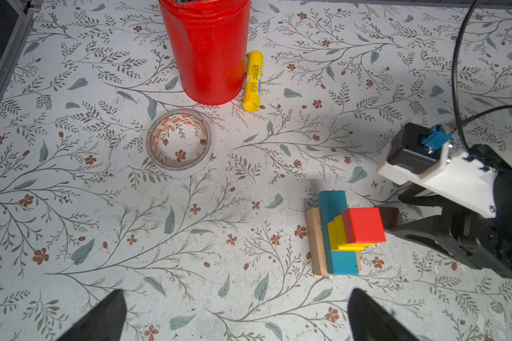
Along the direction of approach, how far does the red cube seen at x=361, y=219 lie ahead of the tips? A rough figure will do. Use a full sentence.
The forward distance from the fingertips along the gripper's pointing direction to the red cube seen at x=361, y=219 is 11 cm.

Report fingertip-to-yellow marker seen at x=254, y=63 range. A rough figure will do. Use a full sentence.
The gap between the jaw tips and the yellow marker seen at x=254, y=63 is about 35 cm.

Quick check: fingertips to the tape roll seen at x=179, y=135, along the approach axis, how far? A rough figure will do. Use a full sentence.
Along the tool axis, the tape roll seen at x=179, y=135 sits beyond the tool tip by 27 cm.

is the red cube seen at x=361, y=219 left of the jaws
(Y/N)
N.

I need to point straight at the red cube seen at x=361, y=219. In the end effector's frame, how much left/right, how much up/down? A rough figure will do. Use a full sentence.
The in-plane displacement from the gripper axis to the red cube seen at x=361, y=219 amounts to 12 cm right and 4 cm down.

